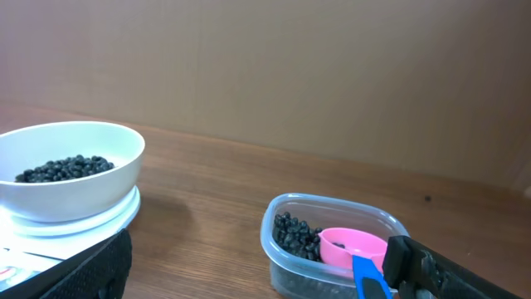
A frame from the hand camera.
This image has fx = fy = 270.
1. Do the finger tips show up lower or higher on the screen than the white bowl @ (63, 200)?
The finger tips are lower in the photo.
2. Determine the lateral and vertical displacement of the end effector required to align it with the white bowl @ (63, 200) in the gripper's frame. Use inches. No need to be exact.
Move 8 in left and 3 in down.
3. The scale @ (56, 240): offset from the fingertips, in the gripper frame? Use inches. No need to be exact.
The hand-frame displacement from the fingertips to the scale @ (56, 240) is 9 in left, 5 in down and 6 in forward.
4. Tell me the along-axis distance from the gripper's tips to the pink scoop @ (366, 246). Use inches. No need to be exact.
7 in in the pointing direction.
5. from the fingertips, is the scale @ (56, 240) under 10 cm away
no
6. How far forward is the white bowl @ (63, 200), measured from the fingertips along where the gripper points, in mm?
Roughly 145 mm ahead of the tips.
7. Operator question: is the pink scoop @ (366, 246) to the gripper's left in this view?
no
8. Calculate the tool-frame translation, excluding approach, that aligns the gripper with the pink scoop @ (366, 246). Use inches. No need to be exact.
The gripper should go 5 in right and 6 in down.
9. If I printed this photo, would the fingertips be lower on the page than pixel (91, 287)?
No.
